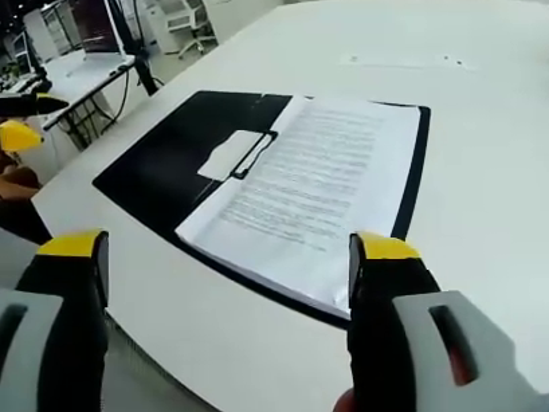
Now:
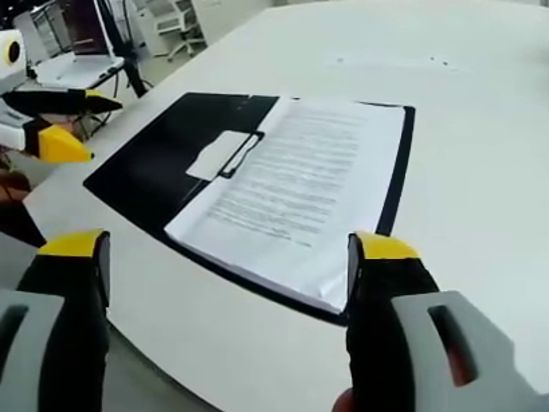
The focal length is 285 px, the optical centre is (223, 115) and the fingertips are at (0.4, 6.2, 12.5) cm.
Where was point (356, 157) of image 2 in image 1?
[371, 159]
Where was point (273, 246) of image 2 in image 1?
[286, 249]
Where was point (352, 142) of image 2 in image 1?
[367, 143]
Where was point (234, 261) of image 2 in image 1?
[245, 264]
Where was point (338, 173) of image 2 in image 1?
[353, 175]
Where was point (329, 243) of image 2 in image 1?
[344, 248]
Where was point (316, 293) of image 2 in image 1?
[329, 299]
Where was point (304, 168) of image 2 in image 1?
[318, 169]
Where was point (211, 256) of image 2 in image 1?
[222, 259]
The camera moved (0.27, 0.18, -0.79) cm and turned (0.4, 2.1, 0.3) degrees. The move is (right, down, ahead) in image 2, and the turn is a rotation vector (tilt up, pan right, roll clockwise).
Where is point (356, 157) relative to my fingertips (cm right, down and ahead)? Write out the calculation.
Match in image 1: (371, 159)
Lens distortion: too large to triangulate
Depth: about 31.3 cm
Right of the camera: about 16.0 cm
Down from the camera: about 5.0 cm
Offset = (right, down, depth) - fingertips = (16.0, 5.0, 31.3) - (0.4, 6.2, 12.5) = (15.6, -1.2, 18.8) cm
Would closing now pinch that exact spot? no
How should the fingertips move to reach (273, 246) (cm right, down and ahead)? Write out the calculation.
Match in image 1: (286, 249)
Lens distortion: too large to triangulate
Depth: about 25.1 cm
Right of the camera: about 4.8 cm
Down from the camera: about 12.6 cm
Offset = (right, down, depth) - fingertips = (4.8, 12.6, 25.1) - (0.4, 6.2, 12.5) = (4.4, 6.4, 12.6) cm
Would closing now pinch that exact spot? no
